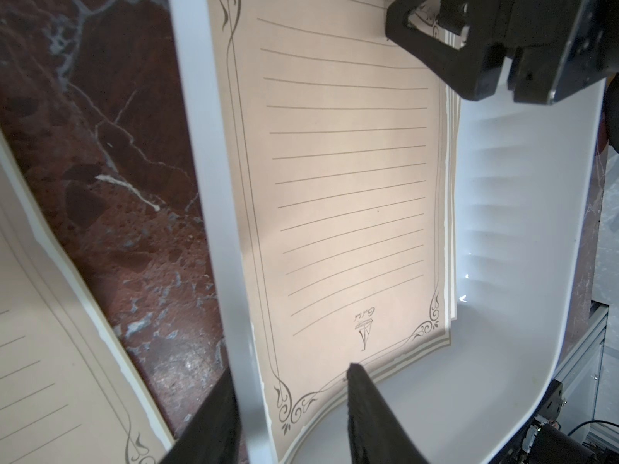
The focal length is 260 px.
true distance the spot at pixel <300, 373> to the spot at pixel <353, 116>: 160 mm
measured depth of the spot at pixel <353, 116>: 164 mm
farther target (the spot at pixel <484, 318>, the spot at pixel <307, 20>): The spot at pixel <484, 318>
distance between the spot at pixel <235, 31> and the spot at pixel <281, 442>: 223 mm
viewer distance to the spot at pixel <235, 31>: 120 mm
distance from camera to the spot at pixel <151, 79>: 111 mm
